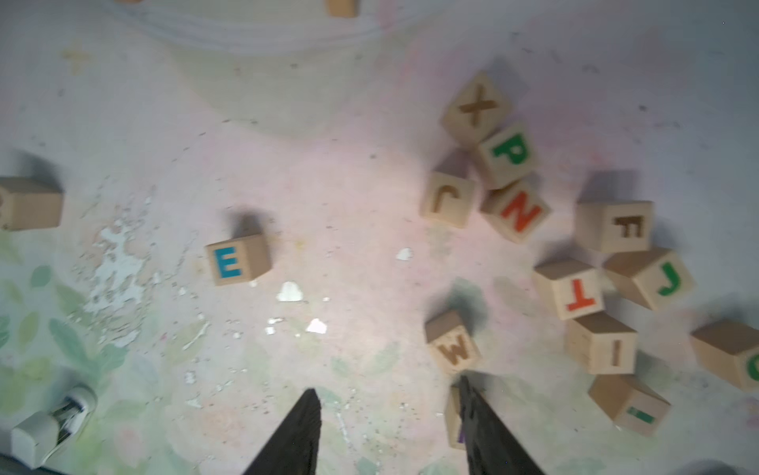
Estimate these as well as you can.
Q: Sweeping your eyes right to left across the picture, which one do you see second, the blue-lettered block at 238,258 or the light-wood letter block at 633,406?
(A) the light-wood letter block (B) the blue-lettered block
A: (B)
Q: From the camera's view, which side of the light-wood letter block at 633,406 should you push, left or right, to slide it toward the blue-lettered block at 238,258?
(A) right (B) left
A: (A)
